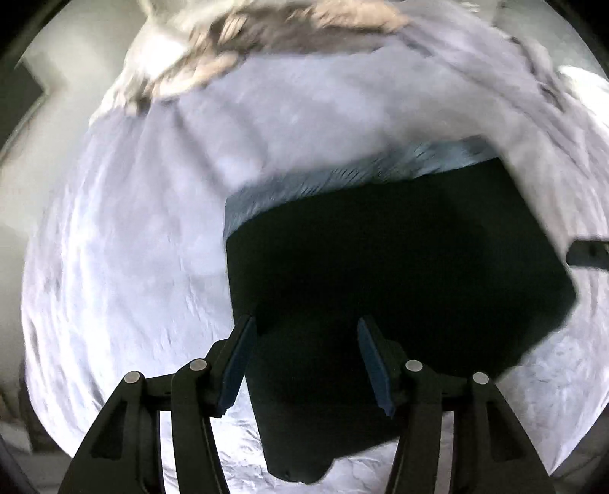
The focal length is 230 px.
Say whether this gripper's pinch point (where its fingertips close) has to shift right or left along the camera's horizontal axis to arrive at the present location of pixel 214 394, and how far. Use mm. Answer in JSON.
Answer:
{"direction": "left", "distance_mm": 30}

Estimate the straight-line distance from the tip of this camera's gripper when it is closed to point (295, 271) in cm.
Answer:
3.5

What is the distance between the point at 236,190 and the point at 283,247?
113 millimetres

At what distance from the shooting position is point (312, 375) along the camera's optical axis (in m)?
0.128

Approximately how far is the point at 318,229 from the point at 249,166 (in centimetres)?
14.0

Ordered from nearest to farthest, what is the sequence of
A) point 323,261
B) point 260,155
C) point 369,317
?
point 369,317
point 323,261
point 260,155

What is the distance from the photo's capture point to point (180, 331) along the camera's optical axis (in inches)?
7.39

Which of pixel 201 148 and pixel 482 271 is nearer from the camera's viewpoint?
pixel 482 271

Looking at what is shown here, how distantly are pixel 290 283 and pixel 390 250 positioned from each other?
0.227 ft

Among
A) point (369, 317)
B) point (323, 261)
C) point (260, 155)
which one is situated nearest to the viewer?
point (369, 317)

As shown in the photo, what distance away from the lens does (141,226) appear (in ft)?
0.793

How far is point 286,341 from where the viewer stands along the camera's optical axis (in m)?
0.139

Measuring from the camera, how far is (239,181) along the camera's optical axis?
24.0 centimetres

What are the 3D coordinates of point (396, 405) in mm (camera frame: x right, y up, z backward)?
(30, -49, -61)

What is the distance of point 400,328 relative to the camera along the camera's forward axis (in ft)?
0.427

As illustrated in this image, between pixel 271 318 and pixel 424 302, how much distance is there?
0.099 meters

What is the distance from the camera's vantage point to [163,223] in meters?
0.235

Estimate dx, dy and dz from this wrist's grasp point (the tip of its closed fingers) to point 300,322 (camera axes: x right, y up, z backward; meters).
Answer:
(-0.003, -0.006, -0.011)

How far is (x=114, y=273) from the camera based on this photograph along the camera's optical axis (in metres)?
0.225

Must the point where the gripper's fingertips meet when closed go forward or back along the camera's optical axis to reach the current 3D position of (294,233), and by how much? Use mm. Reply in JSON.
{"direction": "forward", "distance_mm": 34}

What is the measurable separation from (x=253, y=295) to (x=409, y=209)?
126mm

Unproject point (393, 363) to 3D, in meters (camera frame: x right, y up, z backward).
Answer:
(0.034, -0.041, -0.078)

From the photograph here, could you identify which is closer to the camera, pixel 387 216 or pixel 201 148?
pixel 387 216

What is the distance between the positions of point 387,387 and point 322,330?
0.071 meters

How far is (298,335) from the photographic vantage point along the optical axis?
0.455 feet

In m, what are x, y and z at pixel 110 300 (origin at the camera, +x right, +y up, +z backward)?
(-0.244, -0.054, -0.213)
